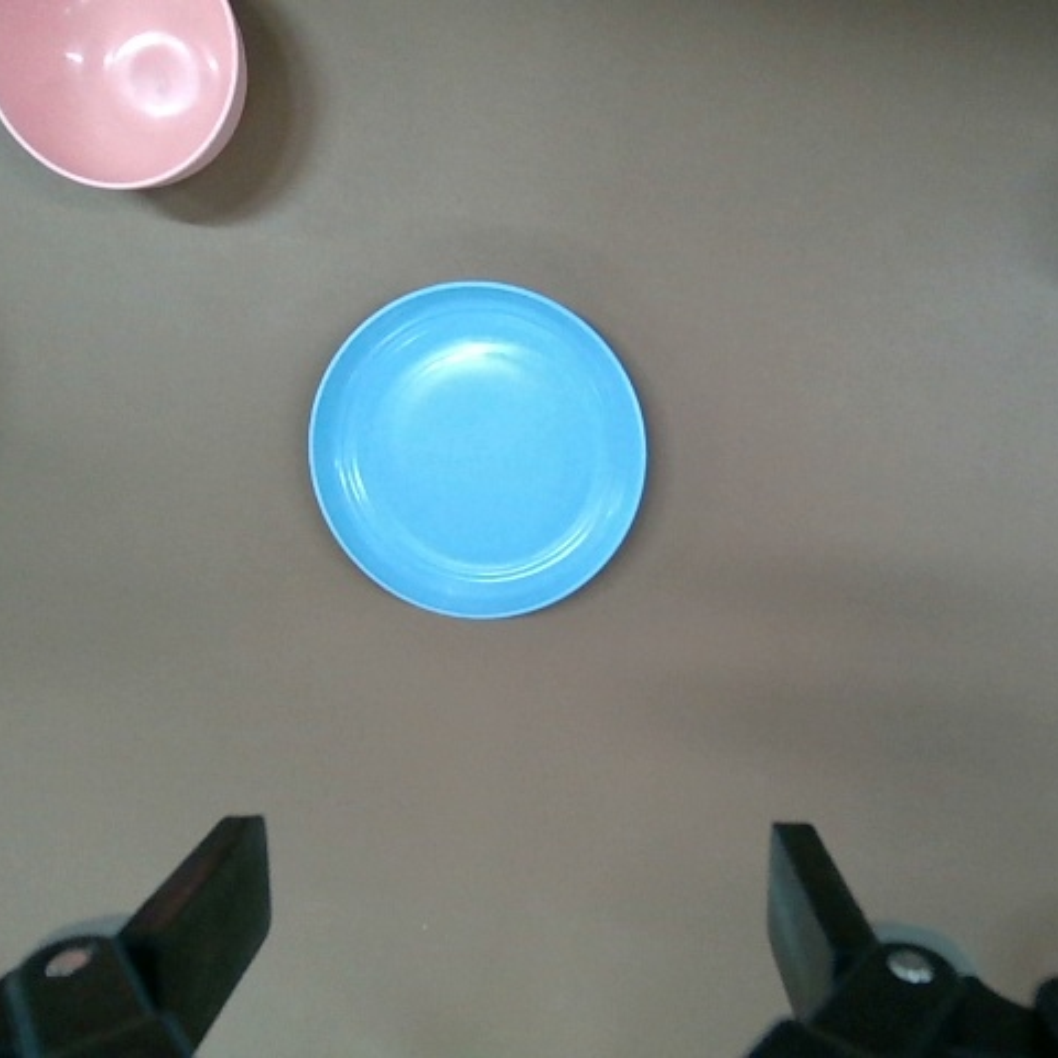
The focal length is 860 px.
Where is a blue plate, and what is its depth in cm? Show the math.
Pixel: (479, 448)
Opposite edges: (307, 451), (649, 451)
Size in pixels = 649 − 307 = 342 px
Real size ≈ 20.2 cm
Distance = focal length × real size ÷ size in pixels = 860 × 20.2 ÷ 342 = 50.8 cm
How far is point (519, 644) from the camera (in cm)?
55.0
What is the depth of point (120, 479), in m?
0.53
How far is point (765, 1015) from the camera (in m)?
0.60
